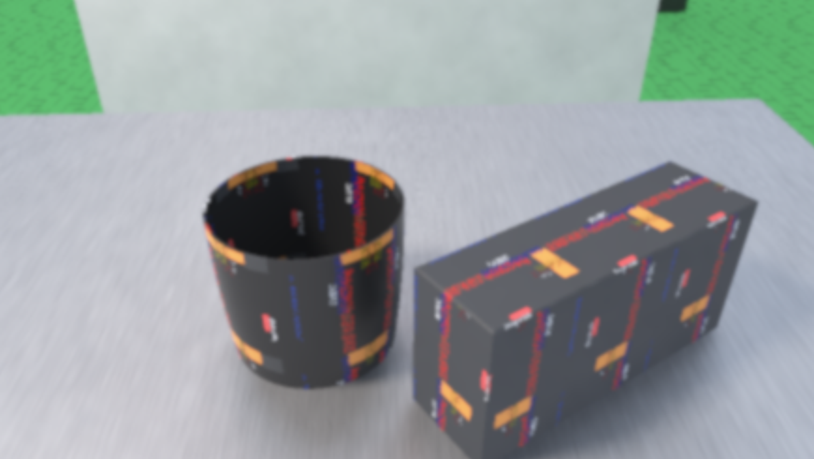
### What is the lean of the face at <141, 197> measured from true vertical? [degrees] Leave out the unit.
90

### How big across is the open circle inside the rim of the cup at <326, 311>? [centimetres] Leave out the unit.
8

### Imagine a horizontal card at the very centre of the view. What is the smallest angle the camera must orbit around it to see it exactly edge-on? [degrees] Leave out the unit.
34

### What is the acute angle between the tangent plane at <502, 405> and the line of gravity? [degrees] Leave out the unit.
0

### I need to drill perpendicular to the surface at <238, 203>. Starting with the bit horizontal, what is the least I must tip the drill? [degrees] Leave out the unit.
1

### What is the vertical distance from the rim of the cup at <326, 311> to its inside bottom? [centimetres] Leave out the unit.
7

